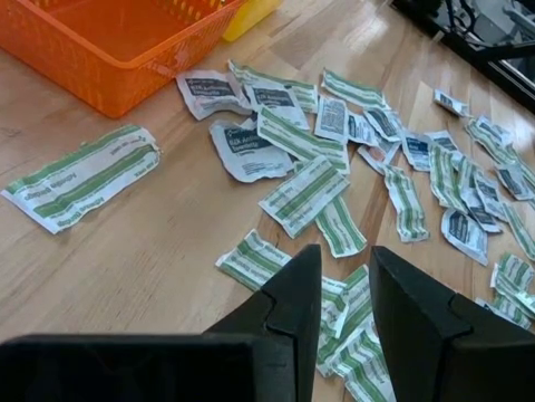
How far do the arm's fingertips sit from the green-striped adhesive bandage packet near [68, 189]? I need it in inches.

6.7

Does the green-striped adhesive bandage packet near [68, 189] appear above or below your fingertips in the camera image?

above

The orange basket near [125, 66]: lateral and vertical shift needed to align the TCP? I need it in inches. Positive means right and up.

[-4.3, +2.3]

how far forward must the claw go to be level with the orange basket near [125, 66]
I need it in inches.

4.1

